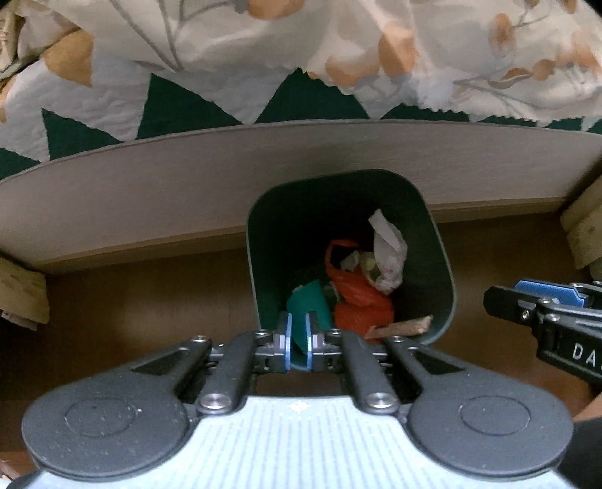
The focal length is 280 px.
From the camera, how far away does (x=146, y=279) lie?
60.1cm

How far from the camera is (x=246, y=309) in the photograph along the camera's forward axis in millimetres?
562

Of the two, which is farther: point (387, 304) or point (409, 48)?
point (387, 304)

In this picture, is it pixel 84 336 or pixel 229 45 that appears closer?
pixel 229 45

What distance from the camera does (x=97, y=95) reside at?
0.180 metres

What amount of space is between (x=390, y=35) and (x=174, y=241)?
538mm

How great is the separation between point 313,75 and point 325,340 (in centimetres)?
19.0

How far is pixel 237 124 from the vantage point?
0.273m

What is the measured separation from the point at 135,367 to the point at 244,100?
24.8cm

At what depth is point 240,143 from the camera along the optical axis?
1.069 feet

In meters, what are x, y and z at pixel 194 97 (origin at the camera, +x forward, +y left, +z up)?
(0.222, 0.098, 0.144)

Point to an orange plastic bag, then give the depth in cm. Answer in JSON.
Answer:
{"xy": [361, 297], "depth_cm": 42.3}

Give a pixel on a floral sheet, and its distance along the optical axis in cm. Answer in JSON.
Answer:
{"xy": [301, 45], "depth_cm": 17.1}

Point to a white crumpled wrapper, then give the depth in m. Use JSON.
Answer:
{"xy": [388, 256], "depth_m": 0.396}

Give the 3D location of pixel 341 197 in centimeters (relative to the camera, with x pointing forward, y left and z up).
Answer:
(36.9, -5.7, 7.1)

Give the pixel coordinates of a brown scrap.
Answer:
(403, 327)

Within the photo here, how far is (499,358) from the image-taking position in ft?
1.568

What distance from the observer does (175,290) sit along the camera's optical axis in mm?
586

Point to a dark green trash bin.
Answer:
(437, 241)

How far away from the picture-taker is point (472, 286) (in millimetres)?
543

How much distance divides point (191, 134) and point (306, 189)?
0.157 metres

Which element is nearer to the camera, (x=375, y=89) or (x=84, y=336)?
(x=375, y=89)

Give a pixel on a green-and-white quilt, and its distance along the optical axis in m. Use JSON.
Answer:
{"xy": [181, 105], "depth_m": 0.228}
